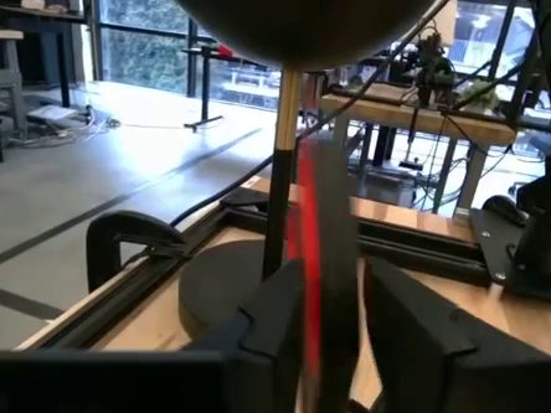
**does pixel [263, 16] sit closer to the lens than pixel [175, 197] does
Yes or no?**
Yes.

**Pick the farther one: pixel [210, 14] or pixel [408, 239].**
Pixel [408, 239].

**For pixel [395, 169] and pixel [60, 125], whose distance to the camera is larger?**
Pixel [60, 125].

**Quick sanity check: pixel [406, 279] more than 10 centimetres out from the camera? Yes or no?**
No.

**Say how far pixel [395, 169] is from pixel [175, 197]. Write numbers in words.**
One hundred fifty-nine centimetres.

